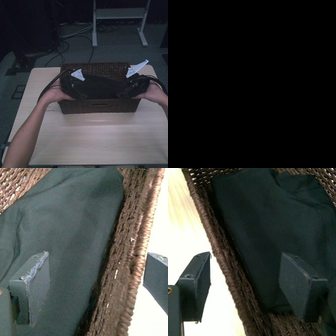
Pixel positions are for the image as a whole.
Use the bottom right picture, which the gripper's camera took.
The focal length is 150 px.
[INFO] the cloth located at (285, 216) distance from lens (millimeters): 251
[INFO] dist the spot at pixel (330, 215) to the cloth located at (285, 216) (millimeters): 82
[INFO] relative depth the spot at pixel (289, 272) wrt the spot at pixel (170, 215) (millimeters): -218
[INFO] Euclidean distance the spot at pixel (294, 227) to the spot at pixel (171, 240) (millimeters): 229
